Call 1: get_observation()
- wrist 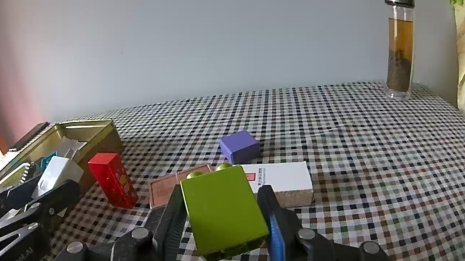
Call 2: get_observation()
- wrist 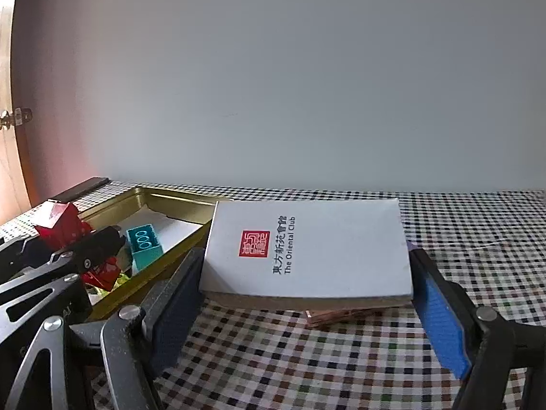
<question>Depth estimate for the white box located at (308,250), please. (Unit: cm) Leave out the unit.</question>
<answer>10.1</answer>
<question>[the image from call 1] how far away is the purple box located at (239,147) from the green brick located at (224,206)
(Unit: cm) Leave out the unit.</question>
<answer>16.3</answer>
